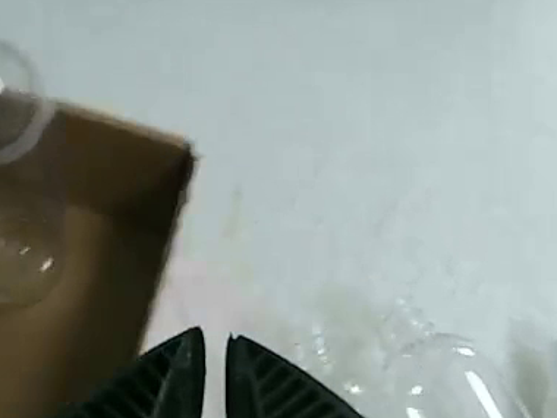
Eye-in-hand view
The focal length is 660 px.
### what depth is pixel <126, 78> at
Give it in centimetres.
29.6

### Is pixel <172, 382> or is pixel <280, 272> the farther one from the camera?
pixel <280, 272>

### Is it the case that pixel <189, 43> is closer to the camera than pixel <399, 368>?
No

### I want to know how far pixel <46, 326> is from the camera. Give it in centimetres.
22.3

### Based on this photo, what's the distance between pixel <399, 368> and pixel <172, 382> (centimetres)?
14.8

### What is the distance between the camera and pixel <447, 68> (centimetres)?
35.4

